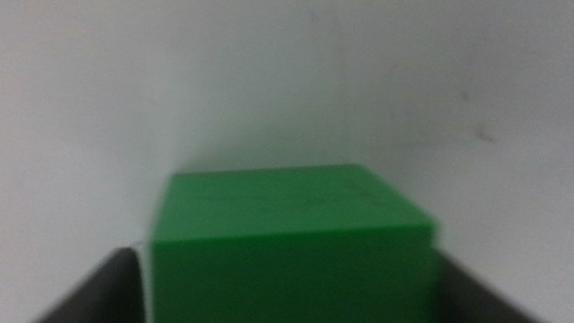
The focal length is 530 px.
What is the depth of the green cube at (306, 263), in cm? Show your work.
Actual span: about 5.3 cm
Endpoints: (152, 263), (437, 263)
Span in pixels = 437 - 152 = 285 px
Depth = focal length * actual span / span in pixels = 530 * 5.3 / 285 = 9.9 cm
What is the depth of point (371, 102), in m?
0.139
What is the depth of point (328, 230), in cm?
9.7
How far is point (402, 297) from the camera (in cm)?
10.2
